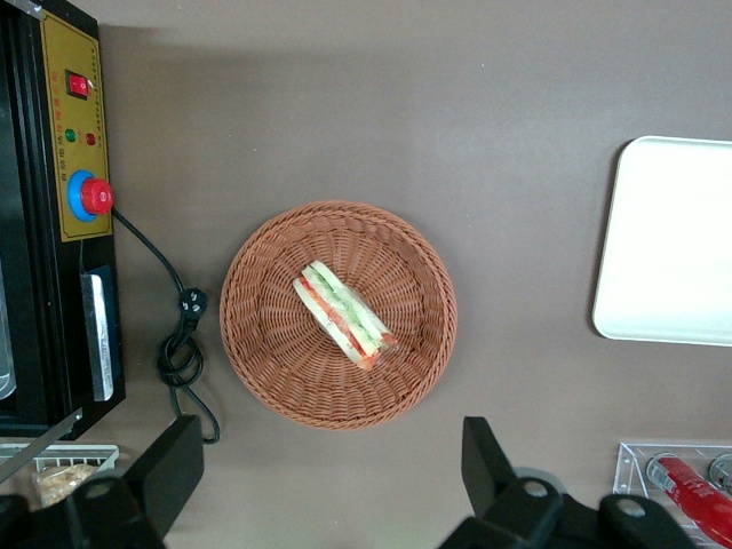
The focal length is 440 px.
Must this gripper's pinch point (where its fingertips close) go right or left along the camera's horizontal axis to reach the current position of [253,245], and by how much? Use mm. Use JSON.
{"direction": "left", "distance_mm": 126}

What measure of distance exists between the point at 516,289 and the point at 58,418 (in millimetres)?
570

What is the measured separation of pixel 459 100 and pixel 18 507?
1.843 ft

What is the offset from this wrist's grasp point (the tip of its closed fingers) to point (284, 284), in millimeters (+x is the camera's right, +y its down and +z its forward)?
(-99, -48, 419)

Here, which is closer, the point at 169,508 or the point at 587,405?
the point at 169,508

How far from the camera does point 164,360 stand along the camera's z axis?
0.602 meters

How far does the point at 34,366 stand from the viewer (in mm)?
466

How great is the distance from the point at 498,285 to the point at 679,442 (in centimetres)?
36.1

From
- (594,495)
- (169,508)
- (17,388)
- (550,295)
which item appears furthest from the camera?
(594,495)

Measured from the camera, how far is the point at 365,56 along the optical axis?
0.542 metres

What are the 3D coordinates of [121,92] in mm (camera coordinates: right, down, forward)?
(-309, -235, 550)

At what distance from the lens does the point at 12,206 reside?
0.437 metres

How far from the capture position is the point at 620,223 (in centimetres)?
57.4

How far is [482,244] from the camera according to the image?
585mm

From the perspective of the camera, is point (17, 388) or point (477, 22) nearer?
point (17, 388)

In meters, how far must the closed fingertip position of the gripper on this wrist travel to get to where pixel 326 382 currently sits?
0.457

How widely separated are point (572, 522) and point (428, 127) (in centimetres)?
52.1

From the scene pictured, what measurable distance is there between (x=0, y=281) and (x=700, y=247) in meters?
0.830

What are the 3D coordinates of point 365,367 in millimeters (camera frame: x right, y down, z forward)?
(-4, 94, 481)

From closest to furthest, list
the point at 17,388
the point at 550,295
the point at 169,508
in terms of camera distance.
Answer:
the point at 169,508 < the point at 17,388 < the point at 550,295

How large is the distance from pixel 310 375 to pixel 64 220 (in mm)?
343

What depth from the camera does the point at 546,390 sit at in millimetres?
625

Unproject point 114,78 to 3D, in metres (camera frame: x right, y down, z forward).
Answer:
(-0.316, -0.251, 0.547)

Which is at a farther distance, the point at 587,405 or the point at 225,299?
the point at 587,405

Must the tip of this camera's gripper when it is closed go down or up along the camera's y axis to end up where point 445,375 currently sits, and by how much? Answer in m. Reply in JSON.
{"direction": "down", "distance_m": 0.081}

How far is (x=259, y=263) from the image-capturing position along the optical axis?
1.834 feet

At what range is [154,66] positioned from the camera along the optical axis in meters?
0.545
